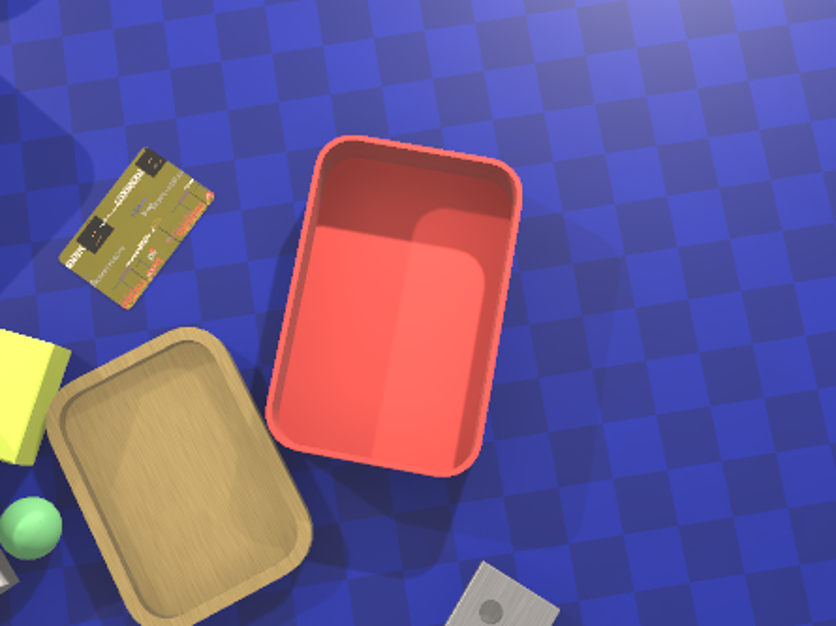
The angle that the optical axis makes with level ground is 82 degrees.
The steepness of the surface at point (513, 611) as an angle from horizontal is 1 degree.
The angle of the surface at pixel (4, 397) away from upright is 90 degrees.
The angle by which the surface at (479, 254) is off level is 0 degrees.
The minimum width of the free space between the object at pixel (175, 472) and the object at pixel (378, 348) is 4 mm.
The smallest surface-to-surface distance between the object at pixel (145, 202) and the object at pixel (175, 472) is 26 mm.
